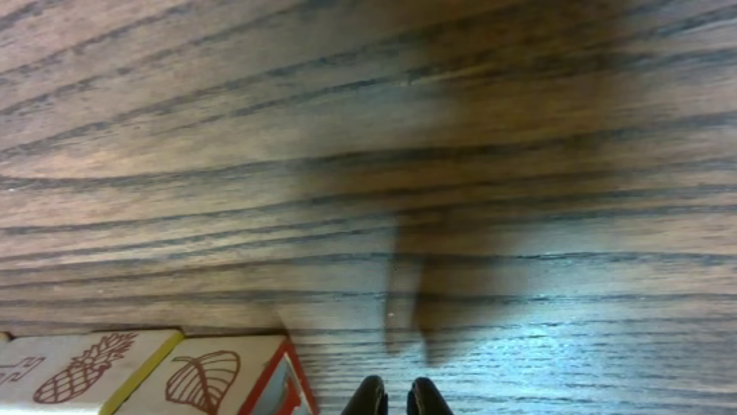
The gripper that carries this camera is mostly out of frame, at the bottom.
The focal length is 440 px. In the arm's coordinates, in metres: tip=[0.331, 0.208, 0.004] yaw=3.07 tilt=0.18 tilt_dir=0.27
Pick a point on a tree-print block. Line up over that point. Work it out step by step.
Tree-print block: at (220, 410)
Spot straight below the gripper: (402, 364)
Gap right in the image ≈ -0.033 m
Gap up in the image ≈ 0.005 m, ignoring height (the point only appears below the landing spot because of the viewpoint)
Image right, in the arm's axes = (cos(yaw), sin(yaw)) = (cos(3.07), sin(3.07)) = (-0.997, 0.072)
Image up, in the arm's axes = (-sin(yaw), cos(yaw)) = (-0.072, -0.997)
Move = gap right · image right + gap up · image up = -0.033 · (-0.997, 0.072) + 0.005 · (-0.072, -0.997) = (0.033, -0.007) m
Target = tip + move = (0.331, 0.208) + (0.033, -0.007) = (0.364, 0.201) m
Length of the move = √(0.033² + (-0.007)²) = 0.034 m
Already lined up (within 0.02 m)? 0.034 ≥ 0.02, so no
